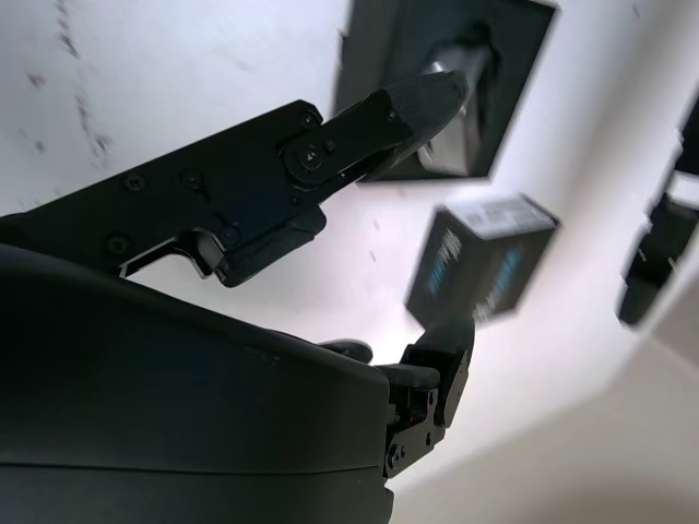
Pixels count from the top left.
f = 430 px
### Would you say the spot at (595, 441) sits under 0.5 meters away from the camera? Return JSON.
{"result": false}

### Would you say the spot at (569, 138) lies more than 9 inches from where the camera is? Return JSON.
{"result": true}

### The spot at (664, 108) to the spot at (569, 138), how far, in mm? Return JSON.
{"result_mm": 108}

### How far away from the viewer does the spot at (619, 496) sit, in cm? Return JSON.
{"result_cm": 75.4}

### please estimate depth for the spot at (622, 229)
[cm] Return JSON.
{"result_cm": 44.8}

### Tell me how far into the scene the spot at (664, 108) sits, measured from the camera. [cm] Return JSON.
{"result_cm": 35.0}

